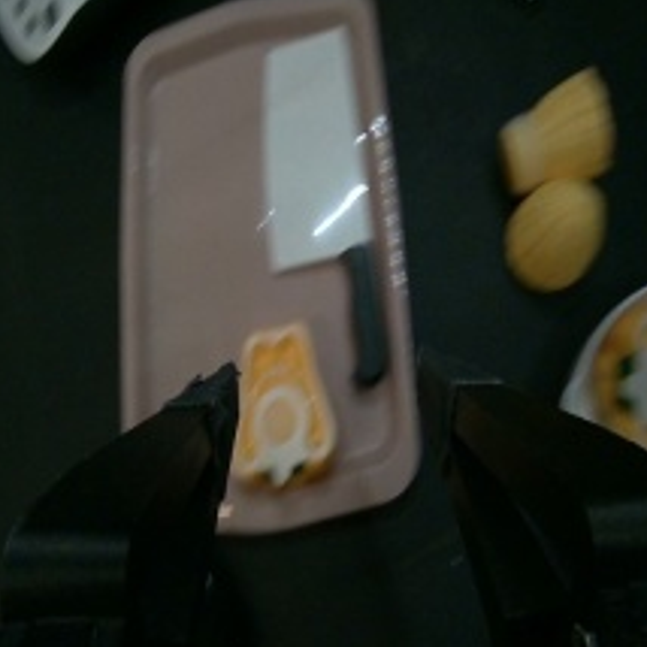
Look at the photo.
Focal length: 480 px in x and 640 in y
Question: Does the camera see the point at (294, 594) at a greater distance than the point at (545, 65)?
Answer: no

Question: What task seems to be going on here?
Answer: The gripper seems to be reaching for the yellow-orange piece on the pink board.

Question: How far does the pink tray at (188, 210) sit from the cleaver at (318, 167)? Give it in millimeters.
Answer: 80 mm

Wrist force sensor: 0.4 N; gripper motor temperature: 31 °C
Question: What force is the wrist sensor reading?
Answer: 0.4 N

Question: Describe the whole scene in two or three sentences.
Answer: A pinkish board lies on a dark surface, holding a cleaver with a pale blade and dark handle, and a yellow-orange piece that looks like cut toy food. Two yellow pieces sit to the right of the board, and a white-rimmed item with something orange in it is partly visible at the right edge. The dark jaws of a gripper come in from the bottom, and the image is a bit blurry and dim.

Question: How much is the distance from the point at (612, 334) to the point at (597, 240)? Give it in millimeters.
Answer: Around 35 mm, point to point.

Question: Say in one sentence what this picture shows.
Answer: A gripper is held above a dark surface with a pinkish tray or cutting board that has a cleaver and a yellow-orange toy-like food piece on it, with more yellow pieces to the right.

